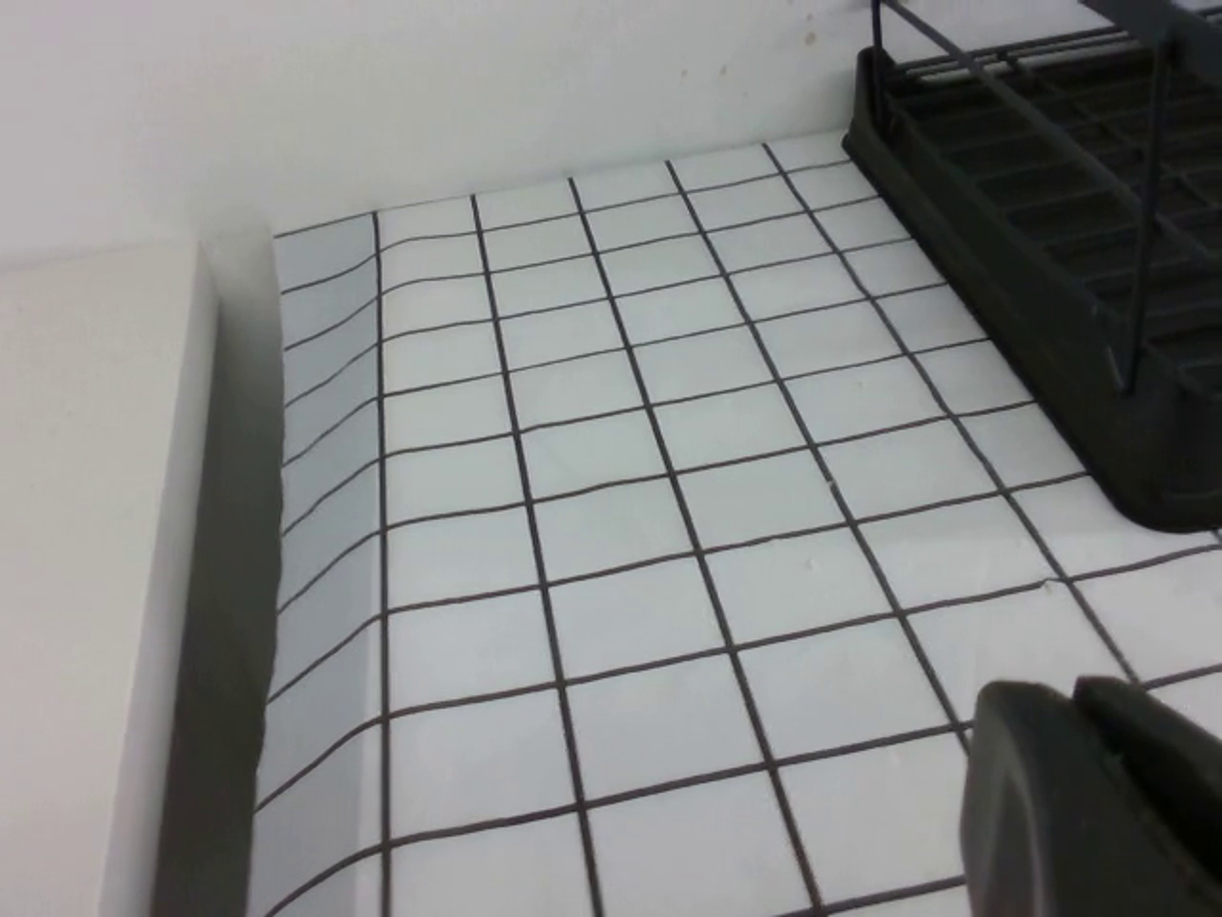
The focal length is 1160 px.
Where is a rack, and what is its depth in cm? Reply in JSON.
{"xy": [1070, 247], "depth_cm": 42.4}
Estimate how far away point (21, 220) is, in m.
0.493
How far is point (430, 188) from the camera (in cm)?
52.6
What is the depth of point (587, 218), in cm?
50.4
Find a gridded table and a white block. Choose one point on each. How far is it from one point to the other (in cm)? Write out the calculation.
Gridded table: pixel (631, 499), depth ≈ 35.8 cm
White block: pixel (86, 575), depth ≈ 34.9 cm
Gap in the image plane ≈ 16.4 cm
Depth gap = 35.8 - 34.9 = 0.9 cm
Straight-line distance = √(gap in the image plane² + depth gap²) = √(16.4² + 0.9²) = 16.4 cm
